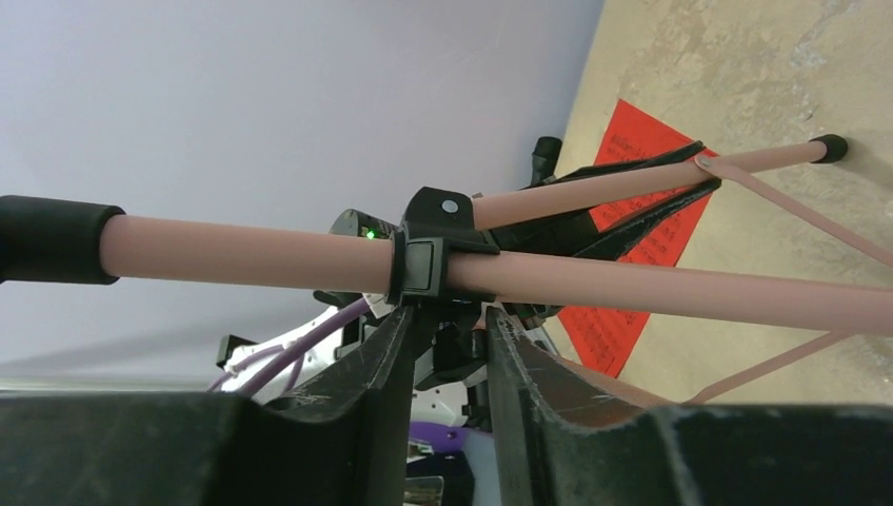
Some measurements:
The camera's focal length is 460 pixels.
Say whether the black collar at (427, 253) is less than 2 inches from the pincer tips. Yes.
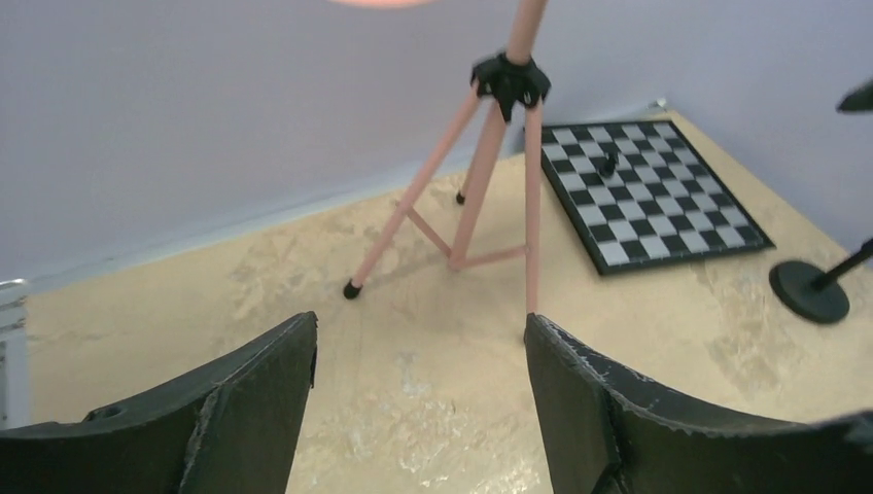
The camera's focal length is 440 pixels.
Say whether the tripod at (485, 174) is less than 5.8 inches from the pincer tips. No.
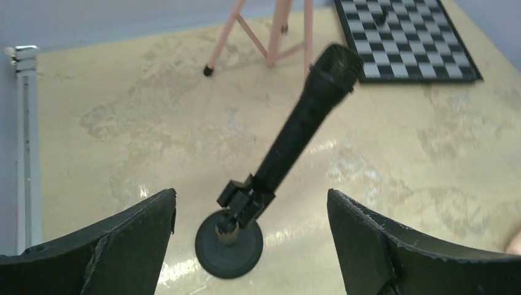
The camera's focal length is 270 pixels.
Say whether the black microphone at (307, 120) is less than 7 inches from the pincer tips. Yes.
